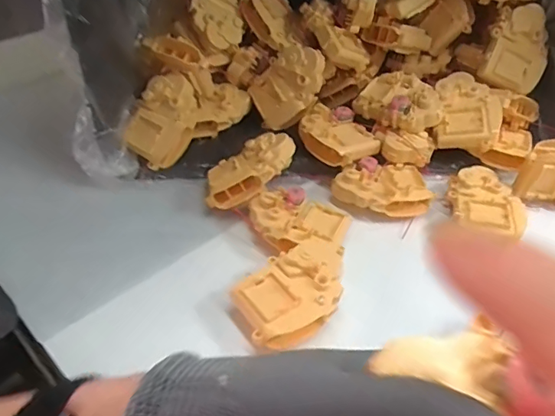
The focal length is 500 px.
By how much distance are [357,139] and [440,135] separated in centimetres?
9.1

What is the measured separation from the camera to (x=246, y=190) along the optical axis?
1.643 ft

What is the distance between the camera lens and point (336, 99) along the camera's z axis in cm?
63.3

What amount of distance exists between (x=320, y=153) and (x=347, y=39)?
0.472 feet

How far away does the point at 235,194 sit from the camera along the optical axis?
1.647ft

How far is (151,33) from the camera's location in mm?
602

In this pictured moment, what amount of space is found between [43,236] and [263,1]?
358 mm

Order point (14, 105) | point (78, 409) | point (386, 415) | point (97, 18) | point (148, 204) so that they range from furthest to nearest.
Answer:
1. point (14, 105)
2. point (148, 204)
3. point (97, 18)
4. point (78, 409)
5. point (386, 415)

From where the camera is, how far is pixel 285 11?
601mm

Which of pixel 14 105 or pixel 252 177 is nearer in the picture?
pixel 252 177

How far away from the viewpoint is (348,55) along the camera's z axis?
0.585 meters

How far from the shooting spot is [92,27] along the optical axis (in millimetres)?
458

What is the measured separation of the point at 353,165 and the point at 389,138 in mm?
51

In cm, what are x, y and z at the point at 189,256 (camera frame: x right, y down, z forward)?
(-8.4, 4.7, 48.1)

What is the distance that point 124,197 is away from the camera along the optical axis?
52.4cm

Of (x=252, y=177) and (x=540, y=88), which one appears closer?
(x=252, y=177)

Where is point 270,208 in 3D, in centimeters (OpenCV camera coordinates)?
(-0.7, 0.0, 48.6)

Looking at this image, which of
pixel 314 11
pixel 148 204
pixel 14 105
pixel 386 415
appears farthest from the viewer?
pixel 14 105

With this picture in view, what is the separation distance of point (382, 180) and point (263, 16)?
23.9cm

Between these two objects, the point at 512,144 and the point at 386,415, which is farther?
the point at 512,144

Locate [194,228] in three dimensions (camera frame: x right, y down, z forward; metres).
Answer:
(-0.084, 0.020, 0.507)

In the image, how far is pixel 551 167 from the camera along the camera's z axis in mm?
517

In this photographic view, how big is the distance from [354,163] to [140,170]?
22.9 cm
